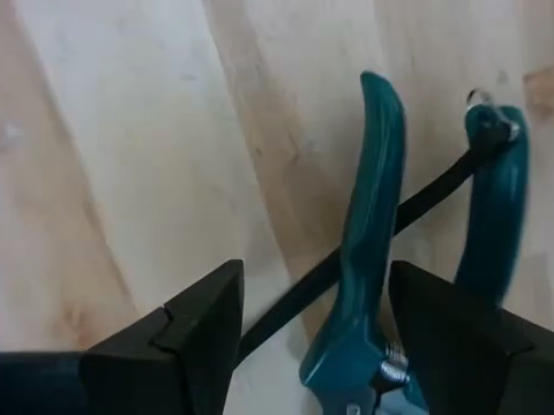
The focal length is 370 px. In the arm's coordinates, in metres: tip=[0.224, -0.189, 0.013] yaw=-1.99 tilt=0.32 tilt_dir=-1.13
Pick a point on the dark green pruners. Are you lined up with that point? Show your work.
Dark green pruners: pixel (371, 231)
Where the gripper would land: (312, 269)
Offset right in the picture ≈ 0.010 m
Offset up in the picture ≈ 0.014 m
Picture right, in the arm's axes = (cos(yaw), sin(yaw)) = (cos(-1.99), sin(-1.99)) = (-0.407, -0.913)
Picture up, in the arm's axes = (-sin(yaw), cos(yaw)) = (0.913, -0.407)
Move = offset right · picture right + offset up · picture up = 0.010 · (-0.407, -0.913) + 0.014 · (0.913, -0.407) = (0.009, -0.015) m
New position = tip + move = (0.224, -0.189) + (0.009, -0.015) = (0.233, -0.204) m
Distance to move = √(0.009² + (-0.015)²) = 0.017 m
Lined up (within 0.02 m)? 0.017 < 0.02, so yes
